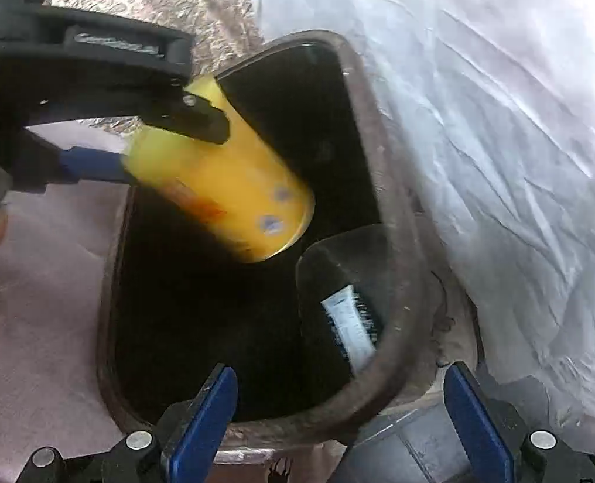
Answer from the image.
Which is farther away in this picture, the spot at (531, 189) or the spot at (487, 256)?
the spot at (487, 256)
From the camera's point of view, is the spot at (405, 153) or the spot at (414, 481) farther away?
the spot at (414, 481)
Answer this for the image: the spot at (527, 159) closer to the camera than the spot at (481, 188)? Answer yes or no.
yes
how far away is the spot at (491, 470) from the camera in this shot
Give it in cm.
5.9 centimetres
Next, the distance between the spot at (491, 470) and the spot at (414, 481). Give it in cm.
66.5 centimetres
